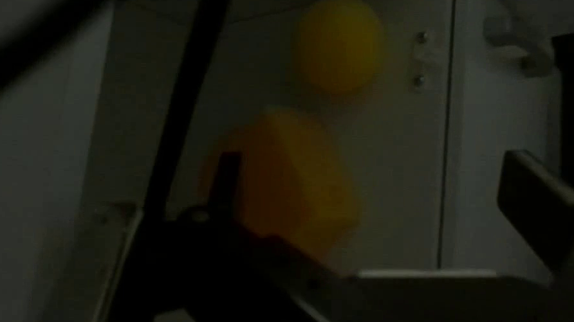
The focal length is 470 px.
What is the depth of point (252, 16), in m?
0.432
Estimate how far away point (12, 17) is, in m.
0.166
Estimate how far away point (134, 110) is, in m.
0.425
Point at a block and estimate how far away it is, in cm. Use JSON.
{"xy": [322, 190], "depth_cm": 31.9}
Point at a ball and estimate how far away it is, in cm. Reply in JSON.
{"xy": [341, 45], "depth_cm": 32.7}
